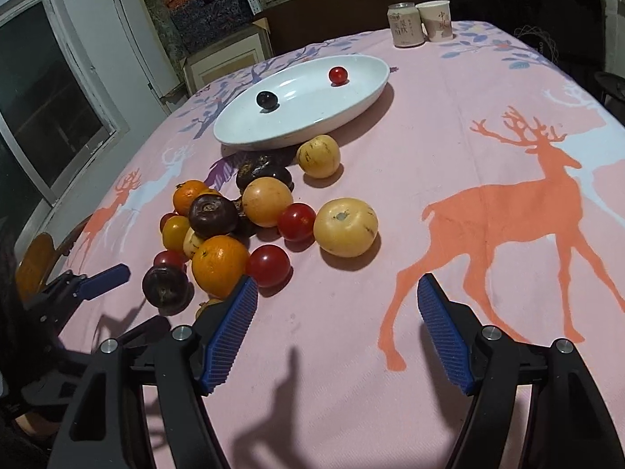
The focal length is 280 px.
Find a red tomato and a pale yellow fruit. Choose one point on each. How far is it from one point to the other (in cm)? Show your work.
Red tomato: pixel (295, 222), depth ≈ 19.8 cm
Pale yellow fruit: pixel (318, 155), depth ≈ 23.3 cm
Offset in the image plane ≈ 5.7 cm
Depth offset = 23.3 − 19.8 = 3.5 cm
Total distance = √(offset in the image plane² + depth offset²) = √(5.7² + 3.5²) = 6.7 cm
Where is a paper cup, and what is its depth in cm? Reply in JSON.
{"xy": [434, 13], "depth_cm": 41.1}
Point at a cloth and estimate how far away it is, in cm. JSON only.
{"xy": [519, 216], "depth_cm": 16.7}
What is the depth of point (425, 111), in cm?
28.8
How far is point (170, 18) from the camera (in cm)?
123.8
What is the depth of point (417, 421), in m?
0.10
